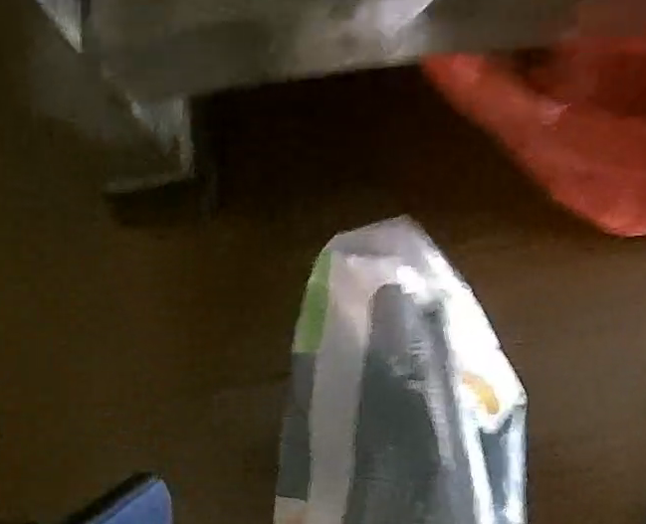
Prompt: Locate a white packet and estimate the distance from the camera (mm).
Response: (405, 455), 167 millimetres

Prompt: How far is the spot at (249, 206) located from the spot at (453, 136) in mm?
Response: 69 millimetres

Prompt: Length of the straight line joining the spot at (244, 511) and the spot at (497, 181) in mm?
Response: 131 millimetres

